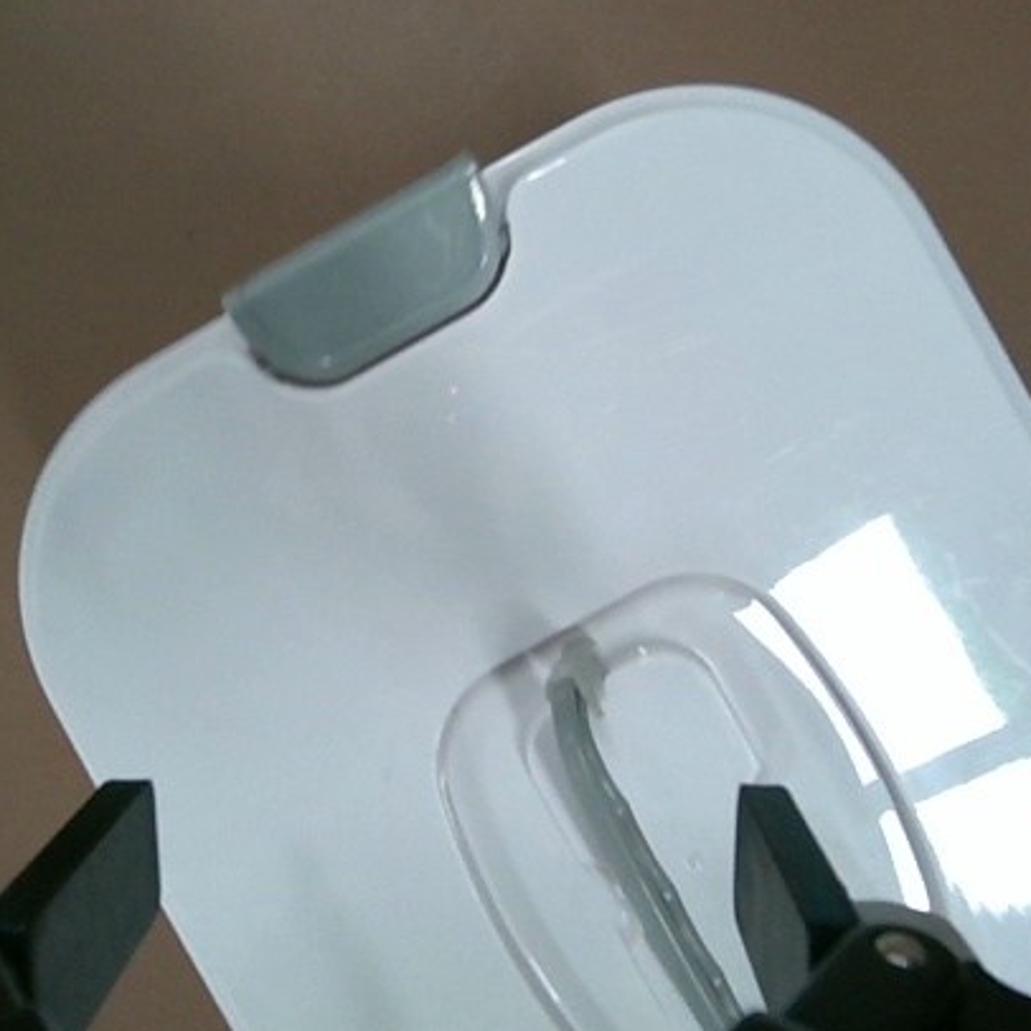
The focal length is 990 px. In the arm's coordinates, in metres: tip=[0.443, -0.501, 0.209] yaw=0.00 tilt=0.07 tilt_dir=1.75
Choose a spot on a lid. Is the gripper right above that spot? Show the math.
Lid: at (730, 402)
Going straight down, the gripper lands at: (467, 726)
Error right in the image: about 0.061 m
Error up in the image: about 0.074 m
Image right, in the arm's axes = (cos(yaw), sin(yaw)) = (cos(0.00), sin(0.00)) = (1.000, 0.000)
Image up, in the arm's axes = (-sin(yaw), cos(yaw)) = (0.000, 1.000)
Move = error right * image right + error up * image up = 0.061 * (1.000, 0.000) + 0.074 * (0.000, 1.000) = (0.061, 0.074) m
Goal = tip + move = (0.443, -0.501) + (0.061, 0.074) = (0.504, -0.427) m
Distance to move = sqrt(0.061^2 + 0.074^2) = 0.096 m
Lined up (within 0.02 m)? 0.096 >= 0.02, so no
